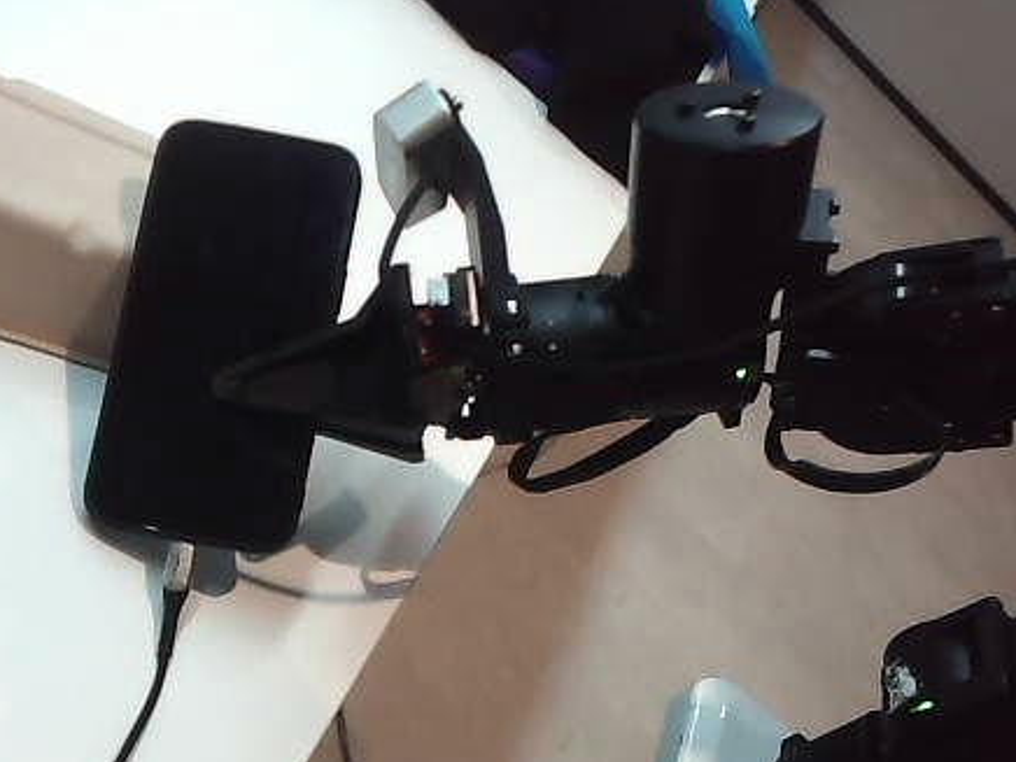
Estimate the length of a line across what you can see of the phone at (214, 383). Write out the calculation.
Physical size ≈ 17.3 cm
Edges: (184, 538), (265, 133)
Size in pixels = √((265 − 184)² + (538 − 133)²) = 413 px
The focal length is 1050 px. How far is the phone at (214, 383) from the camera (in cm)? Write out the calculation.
Depth = focal length × physical size ÷ size in pixels = 1050 × 17.3 ÷ 413 = 44.0 cm
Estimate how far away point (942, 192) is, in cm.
341.4
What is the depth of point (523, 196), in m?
0.75
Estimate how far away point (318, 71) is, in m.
0.67
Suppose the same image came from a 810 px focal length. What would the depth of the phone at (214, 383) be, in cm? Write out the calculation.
Depth = focal length × physical size ÷ size in pixels = 810 × 17.3 ÷ 413 = 33.9 cm
